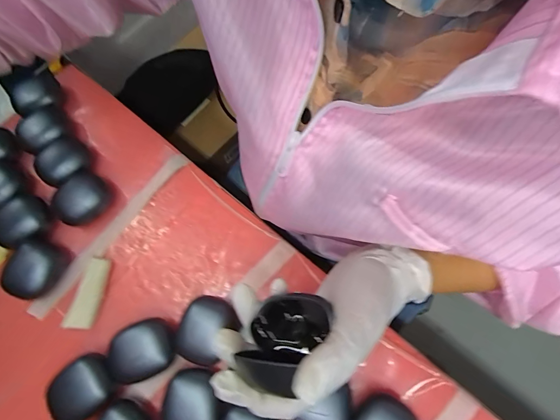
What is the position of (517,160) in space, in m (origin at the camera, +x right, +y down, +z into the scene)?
(0.110, -0.023, 0.143)

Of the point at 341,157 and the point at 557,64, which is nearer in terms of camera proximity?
the point at 557,64

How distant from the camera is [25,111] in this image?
36.9 centimetres

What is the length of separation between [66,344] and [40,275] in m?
0.08

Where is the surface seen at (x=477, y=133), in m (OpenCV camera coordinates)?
(0.099, -0.039, 0.157)

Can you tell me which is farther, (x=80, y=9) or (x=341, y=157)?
(x=80, y=9)

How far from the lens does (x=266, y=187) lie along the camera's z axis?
0.25m

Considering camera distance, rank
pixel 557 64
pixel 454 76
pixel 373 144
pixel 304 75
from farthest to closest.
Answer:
pixel 304 75 > pixel 373 144 > pixel 454 76 > pixel 557 64

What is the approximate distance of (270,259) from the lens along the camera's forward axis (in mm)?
318

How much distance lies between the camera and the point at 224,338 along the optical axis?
0.20 metres

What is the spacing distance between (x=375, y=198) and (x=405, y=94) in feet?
0.20

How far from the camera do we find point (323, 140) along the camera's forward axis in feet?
0.71

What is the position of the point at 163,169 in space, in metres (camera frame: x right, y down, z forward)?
(-0.131, -0.045, 0.359)

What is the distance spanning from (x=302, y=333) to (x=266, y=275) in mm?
118

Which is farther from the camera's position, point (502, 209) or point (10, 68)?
point (10, 68)

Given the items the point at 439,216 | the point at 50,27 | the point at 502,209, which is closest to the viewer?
the point at 502,209

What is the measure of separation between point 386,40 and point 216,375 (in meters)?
0.21

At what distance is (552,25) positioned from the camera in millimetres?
90

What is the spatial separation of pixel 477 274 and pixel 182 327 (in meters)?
0.24

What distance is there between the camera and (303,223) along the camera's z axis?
0.769ft

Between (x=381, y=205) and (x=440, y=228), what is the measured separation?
0.114 ft

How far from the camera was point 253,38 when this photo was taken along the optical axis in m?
0.20

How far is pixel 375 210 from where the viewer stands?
0.621ft
